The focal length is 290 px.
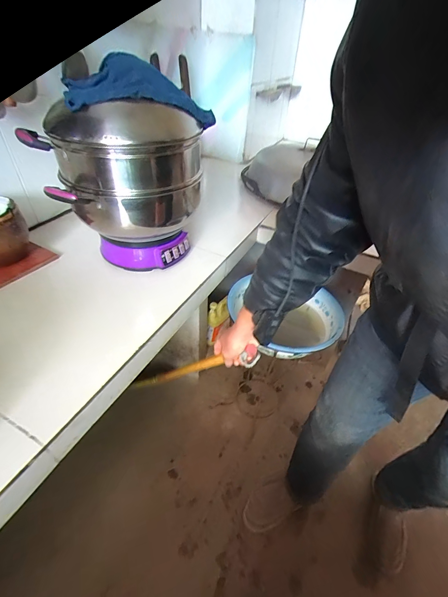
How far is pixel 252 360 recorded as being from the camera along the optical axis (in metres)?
0.603

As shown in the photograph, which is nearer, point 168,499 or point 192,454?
point 168,499

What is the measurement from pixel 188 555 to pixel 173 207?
3.339 feet

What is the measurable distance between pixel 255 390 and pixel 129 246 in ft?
2.907

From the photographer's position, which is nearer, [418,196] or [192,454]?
[418,196]

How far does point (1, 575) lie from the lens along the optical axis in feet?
2.939

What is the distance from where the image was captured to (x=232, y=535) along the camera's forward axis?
0.914 metres

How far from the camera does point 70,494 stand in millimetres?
1028

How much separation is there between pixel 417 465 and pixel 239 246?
2.797 feet

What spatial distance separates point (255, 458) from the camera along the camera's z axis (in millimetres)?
1089

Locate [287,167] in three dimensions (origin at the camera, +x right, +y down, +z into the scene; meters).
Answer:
(0.283, -0.587, 1.286)

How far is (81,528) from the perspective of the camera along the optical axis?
98.8 centimetres

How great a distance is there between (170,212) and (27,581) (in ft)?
3.991

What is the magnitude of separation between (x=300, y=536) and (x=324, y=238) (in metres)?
0.996

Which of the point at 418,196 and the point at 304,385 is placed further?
the point at 304,385

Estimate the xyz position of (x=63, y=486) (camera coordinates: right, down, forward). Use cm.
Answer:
(-57.7, 67.4, 103.2)

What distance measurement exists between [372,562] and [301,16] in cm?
245.7

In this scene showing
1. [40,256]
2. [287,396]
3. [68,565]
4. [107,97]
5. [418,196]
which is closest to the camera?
[418,196]

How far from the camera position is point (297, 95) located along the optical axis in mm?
1860

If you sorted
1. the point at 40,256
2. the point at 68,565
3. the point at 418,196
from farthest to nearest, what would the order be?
the point at 68,565 > the point at 40,256 > the point at 418,196

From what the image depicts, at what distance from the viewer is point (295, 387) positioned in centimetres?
133.3

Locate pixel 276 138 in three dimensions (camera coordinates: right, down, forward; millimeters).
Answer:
(339, -1033, 1858)

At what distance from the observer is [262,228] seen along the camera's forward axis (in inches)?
40.72
